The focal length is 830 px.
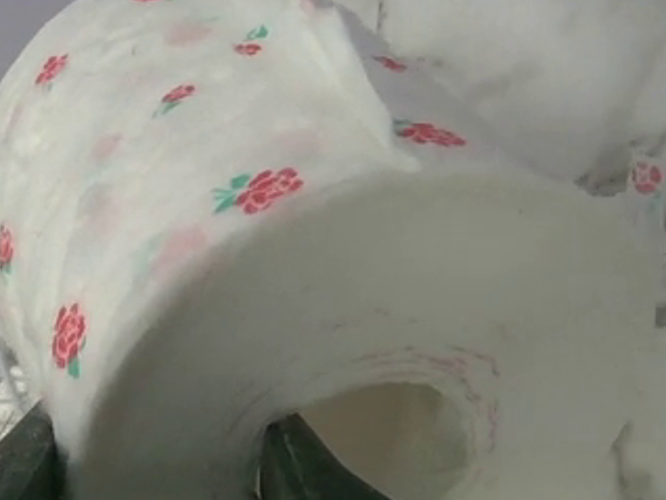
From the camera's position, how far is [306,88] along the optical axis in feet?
0.44

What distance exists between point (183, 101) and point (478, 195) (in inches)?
2.06

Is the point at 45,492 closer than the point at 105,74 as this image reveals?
Yes

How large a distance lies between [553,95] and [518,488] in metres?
0.12

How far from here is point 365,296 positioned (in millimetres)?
123

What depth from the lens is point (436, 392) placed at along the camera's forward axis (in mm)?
146

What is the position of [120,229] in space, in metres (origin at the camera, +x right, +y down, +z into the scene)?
(-0.033, -0.003, 0.124)

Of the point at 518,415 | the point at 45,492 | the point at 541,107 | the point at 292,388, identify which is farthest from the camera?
the point at 541,107

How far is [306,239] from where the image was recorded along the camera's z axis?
0.11 metres

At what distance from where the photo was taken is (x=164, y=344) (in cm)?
11.2

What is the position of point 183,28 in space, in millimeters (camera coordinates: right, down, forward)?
(-29, -43, 158)

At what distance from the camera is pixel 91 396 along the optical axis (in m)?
0.11

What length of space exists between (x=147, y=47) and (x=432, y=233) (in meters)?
0.07

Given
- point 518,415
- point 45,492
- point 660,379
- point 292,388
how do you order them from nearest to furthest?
1. point 45,492
2. point 292,388
3. point 518,415
4. point 660,379

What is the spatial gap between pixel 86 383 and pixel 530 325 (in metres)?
0.07

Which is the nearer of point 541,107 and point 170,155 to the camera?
point 170,155

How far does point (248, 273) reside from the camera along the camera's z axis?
0.369 feet

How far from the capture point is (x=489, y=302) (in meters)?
0.14

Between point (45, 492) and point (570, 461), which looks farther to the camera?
point (570, 461)

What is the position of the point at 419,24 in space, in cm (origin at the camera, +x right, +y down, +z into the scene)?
(2.7, -7.2, 27.6)

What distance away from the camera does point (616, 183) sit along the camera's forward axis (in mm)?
228

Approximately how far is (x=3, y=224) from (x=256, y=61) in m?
0.06

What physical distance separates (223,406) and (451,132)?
0.05m
